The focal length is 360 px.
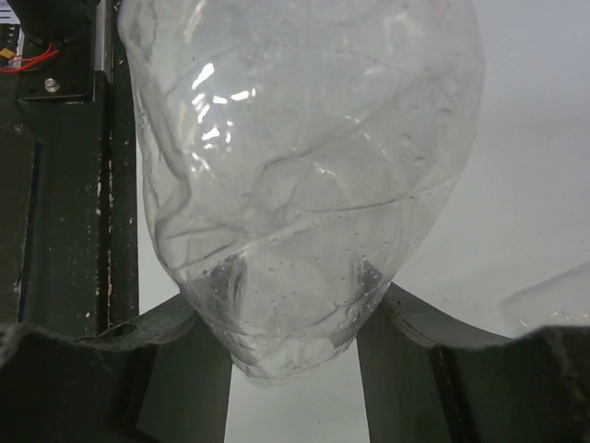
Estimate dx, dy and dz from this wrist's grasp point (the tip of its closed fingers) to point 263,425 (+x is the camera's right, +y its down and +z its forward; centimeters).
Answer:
(-2.8, 14.6, 14.1)

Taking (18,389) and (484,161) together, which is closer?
(18,389)

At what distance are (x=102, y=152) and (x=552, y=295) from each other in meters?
0.482

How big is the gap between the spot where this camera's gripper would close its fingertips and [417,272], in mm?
241

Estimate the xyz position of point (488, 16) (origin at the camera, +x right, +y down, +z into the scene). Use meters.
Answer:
(0.280, -0.308, 0.528)

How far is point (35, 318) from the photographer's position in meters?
0.296

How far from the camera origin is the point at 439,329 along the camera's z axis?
0.076 meters

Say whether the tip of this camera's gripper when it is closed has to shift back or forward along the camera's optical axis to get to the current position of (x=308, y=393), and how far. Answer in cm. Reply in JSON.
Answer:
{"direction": "forward", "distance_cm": 15.4}

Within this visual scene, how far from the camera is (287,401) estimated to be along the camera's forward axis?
11.76 inches

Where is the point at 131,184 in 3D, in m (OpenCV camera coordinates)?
(-0.168, -0.040, 0.359)

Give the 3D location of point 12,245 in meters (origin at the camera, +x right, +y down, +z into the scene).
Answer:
(-0.253, 0.019, 0.315)

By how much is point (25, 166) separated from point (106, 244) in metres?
0.114

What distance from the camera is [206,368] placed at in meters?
0.090

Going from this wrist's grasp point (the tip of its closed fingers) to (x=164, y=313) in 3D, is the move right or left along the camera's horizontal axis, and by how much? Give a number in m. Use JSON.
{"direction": "left", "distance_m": 0.032}

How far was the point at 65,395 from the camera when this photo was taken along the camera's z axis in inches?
1.65

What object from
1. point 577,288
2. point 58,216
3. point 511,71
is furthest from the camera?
point 511,71

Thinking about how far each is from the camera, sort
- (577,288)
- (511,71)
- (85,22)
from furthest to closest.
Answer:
1. (511,71)
2. (85,22)
3. (577,288)

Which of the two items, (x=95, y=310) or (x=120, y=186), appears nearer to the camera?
(x=95, y=310)

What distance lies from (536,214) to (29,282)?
51.1 cm

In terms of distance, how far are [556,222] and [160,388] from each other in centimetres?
46.3

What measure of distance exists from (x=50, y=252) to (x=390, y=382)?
1.112 feet

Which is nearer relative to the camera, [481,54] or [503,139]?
[503,139]

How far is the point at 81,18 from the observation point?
0.406 m

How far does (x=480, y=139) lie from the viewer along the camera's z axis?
0.435m

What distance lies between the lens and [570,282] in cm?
37.2

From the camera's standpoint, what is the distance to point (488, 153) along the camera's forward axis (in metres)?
0.428

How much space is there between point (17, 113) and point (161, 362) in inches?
16.82
